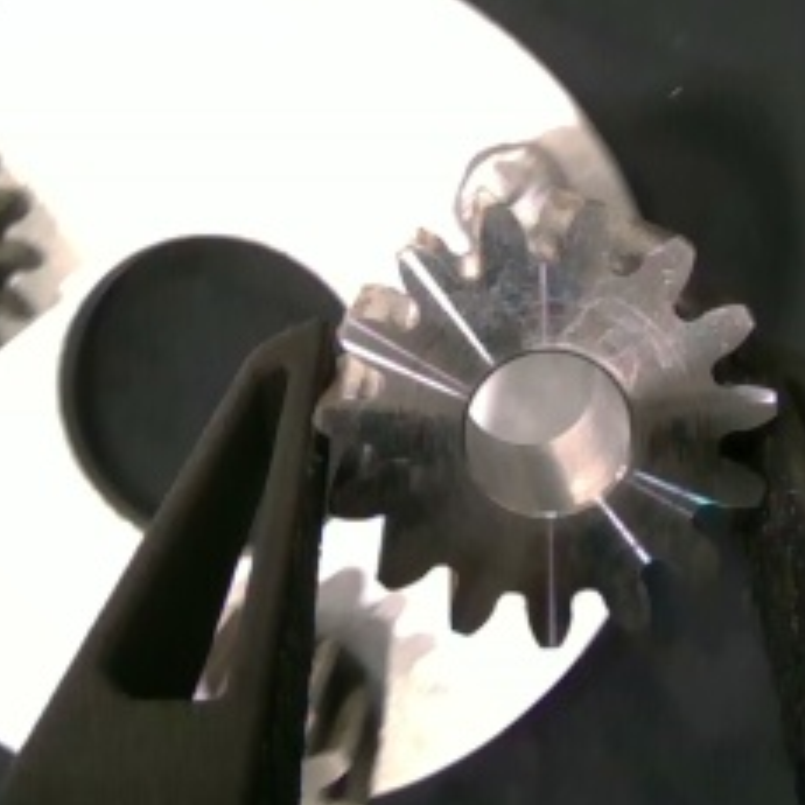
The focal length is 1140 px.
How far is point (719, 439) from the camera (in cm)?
10.5
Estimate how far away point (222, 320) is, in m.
0.18
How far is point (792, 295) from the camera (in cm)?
17.6
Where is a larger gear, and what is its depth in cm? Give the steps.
Position in the image: (582, 449)
Edges: (365, 293), (695, 524)
Size in pixels = sqrt((695 - 365)^2 + (524 - 293)^2) = 403 px
Actual size ≈ 3.7 cm
Distance = focal length * actual size / size in pixels = 1140 * 3.7 / 403 = 10.5 cm
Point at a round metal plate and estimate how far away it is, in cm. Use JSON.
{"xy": [215, 82], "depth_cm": 16.6}
